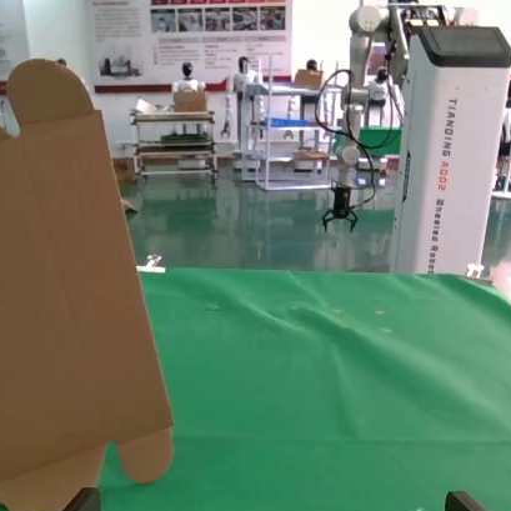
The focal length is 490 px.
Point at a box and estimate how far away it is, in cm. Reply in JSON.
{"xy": [186, 100], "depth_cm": 303.8}
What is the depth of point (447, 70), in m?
1.164
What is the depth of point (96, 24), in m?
3.462
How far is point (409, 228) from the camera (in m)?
1.355
